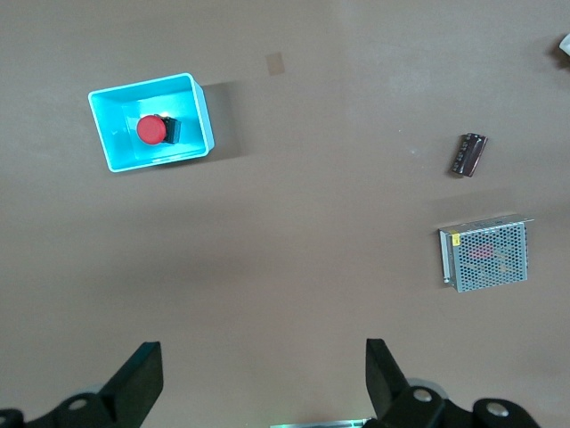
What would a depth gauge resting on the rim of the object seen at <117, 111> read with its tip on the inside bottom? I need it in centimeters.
6.7
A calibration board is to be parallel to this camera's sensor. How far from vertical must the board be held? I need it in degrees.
77
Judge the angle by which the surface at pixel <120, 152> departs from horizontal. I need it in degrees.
85
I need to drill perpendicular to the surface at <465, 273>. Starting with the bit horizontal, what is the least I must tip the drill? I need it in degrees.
87
